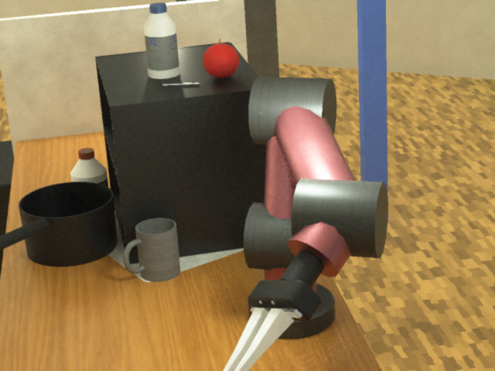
The spot at pixel (148, 351) lies at roughly 1.61 metres from the camera.
From where the picture was taken, the bottle at (161, 43) is about 1.90 metres away.
Seen from the camera, the spot at pixel (199, 199) lies at a depth of 1.87 metres.
The image puts the pot at (68, 232) at a depth of 1.87 metres.
The mug at (155, 250) lies at a distance from the pot at (68, 232) of about 0.17 metres.
The camera is separated from the mug at (155, 250) by 1.80 metres.
The spot at pixel (117, 141) is at a depth of 1.81 metres.
Looking at the spot at pixel (219, 30) and the spot at pixel (227, 255), the one further back is the spot at pixel (219, 30).
